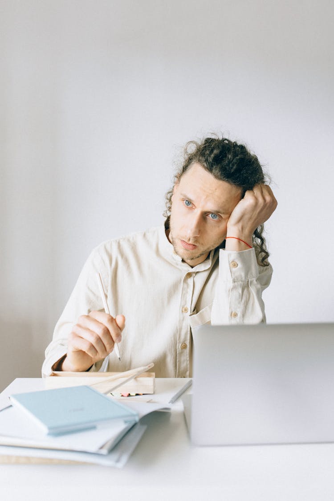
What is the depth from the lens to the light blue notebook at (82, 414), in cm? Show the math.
Edge pixels: (10, 397), (138, 419)
Actual span parallel to the image plane ≈ 17.3 cm
Apparent span = √((138 − 10)² + (419 − 397)²) = 130 px
Focal length ≈ 470 px
Depth = focal length × actual span / apparent span = 470 × 17.3 / 130 = 62.5 cm
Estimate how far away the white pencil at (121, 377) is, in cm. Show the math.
Edge pixels: (91, 388), (153, 363)
Actual span parallel to the image plane ≈ 12.7 cm
Apparent span = √((153 − 91)² + (388 − 363)²) = 67 px
Depth = focal length × actual span / apparent span = 470 × 12.7 / 67 = 89.1 cm
